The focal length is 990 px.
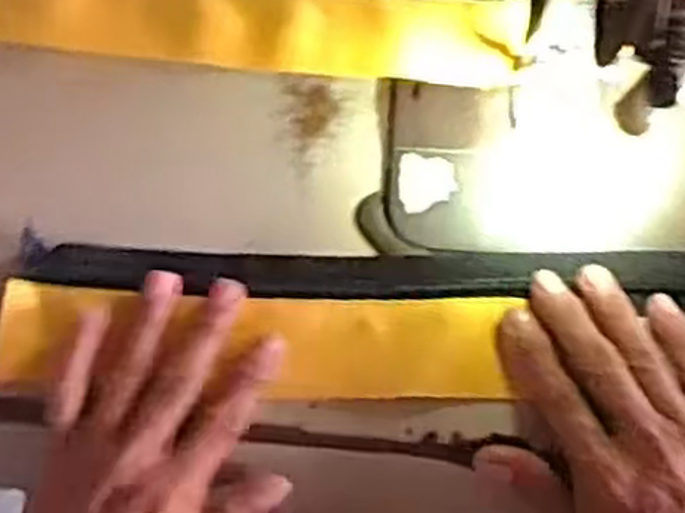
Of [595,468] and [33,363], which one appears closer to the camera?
[595,468]

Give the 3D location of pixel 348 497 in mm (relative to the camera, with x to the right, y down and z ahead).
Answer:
(3, 110, 450)

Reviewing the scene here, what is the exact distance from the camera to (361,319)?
46.1 centimetres

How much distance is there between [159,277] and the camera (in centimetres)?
46.8

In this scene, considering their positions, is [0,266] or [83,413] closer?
[83,413]

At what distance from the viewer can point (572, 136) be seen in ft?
1.620

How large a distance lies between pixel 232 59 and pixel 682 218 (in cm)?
24.0

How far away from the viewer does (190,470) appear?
1.429 feet

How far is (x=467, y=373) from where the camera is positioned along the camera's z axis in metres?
0.454

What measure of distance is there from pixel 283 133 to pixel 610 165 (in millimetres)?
163

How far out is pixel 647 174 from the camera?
489 millimetres

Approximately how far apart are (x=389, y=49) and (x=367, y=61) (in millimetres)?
13

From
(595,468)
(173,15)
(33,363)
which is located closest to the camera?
(595,468)

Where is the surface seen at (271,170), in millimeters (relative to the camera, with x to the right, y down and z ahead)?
(-35, -42, 489)

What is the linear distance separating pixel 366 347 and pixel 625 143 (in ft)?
0.546

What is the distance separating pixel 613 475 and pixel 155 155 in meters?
0.264

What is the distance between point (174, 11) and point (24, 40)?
80 millimetres

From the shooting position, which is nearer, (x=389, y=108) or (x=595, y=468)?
(x=595, y=468)

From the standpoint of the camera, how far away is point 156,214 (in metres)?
0.484

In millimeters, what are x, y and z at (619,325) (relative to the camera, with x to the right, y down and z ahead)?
(124, 31, 443)

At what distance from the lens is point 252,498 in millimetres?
444

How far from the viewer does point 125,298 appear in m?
0.467

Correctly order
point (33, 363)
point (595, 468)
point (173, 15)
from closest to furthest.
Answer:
point (595, 468) < point (33, 363) < point (173, 15)
